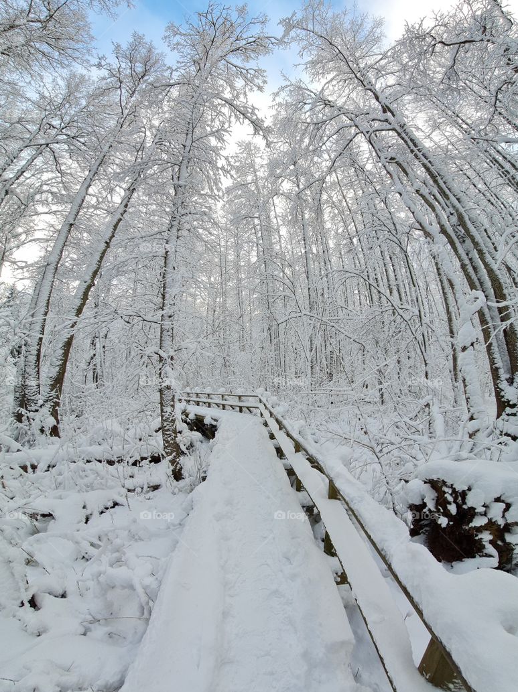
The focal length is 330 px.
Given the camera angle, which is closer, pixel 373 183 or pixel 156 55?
pixel 373 183

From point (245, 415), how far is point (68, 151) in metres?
10.6

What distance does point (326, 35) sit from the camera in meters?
7.01

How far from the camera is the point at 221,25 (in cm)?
827

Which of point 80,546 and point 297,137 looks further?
point 297,137

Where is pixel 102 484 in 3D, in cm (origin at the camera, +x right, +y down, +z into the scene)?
(-313, 281, 687)

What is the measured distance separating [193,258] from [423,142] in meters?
6.61

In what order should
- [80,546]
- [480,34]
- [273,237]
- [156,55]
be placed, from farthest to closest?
[273,237] > [156,55] > [480,34] > [80,546]

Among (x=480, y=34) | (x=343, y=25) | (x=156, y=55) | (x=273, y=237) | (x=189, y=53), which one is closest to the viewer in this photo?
(x=480, y=34)

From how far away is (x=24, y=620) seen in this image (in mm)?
3023

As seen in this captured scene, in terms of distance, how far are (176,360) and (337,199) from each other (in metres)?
12.2

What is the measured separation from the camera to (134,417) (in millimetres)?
11284

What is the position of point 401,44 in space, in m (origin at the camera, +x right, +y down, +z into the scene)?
(2.88, -6.04, 6.32)

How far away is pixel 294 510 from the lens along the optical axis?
169 inches

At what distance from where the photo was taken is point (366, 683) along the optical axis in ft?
6.98

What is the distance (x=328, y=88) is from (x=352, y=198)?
7.91 m

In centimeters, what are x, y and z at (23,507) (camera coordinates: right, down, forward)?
(-280, 193, 412)

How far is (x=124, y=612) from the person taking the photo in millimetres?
3090

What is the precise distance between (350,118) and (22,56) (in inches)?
286

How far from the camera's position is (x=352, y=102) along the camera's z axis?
7.79 meters

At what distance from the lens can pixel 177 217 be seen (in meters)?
8.74

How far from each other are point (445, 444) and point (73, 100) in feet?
45.1

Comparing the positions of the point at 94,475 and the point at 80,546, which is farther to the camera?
the point at 94,475
